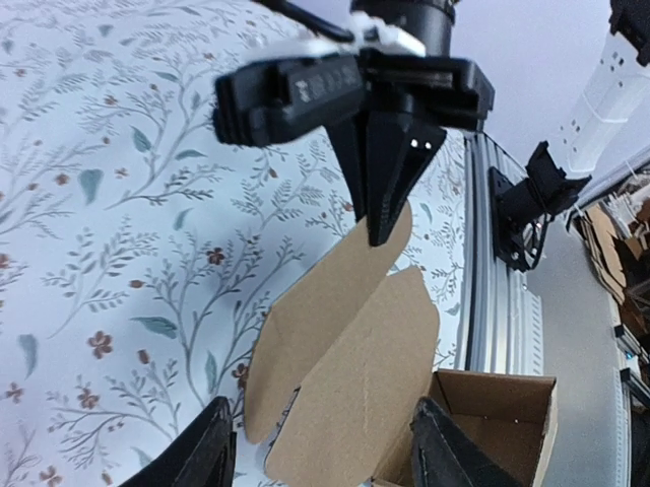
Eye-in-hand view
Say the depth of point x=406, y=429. 0.228 m
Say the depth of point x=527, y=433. 0.214 m
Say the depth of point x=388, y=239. 0.214 m
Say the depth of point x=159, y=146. 0.266 m
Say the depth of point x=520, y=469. 0.192 m
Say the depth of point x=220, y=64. 0.353 m
